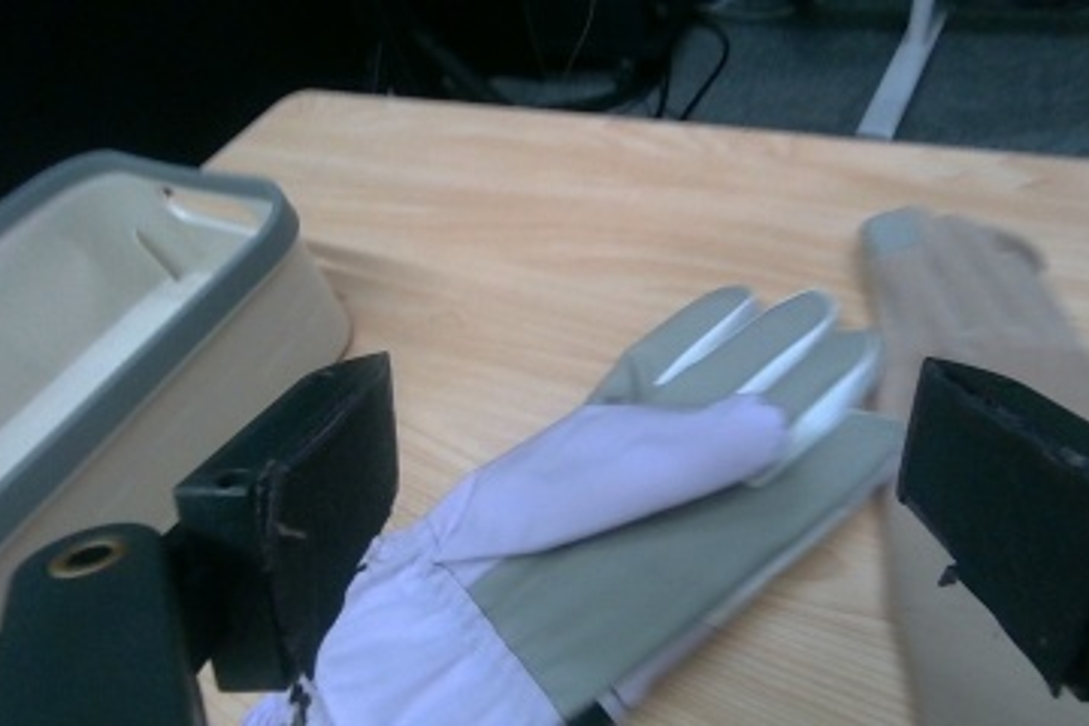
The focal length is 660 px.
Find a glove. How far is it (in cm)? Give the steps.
Location: (527, 603)
Edges: (526, 442), (684, 652)
Size in pixels = √((684 - 526)² + (652 - 442)²) = 263 px
True size ≈ 9.4 cm
Distance = focal length × true size / size in pixels = 660 × 9.4 / 263 = 23.6 cm
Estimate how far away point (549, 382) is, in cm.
31.4
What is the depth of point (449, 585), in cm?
23.4
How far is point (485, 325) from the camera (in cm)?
34.8
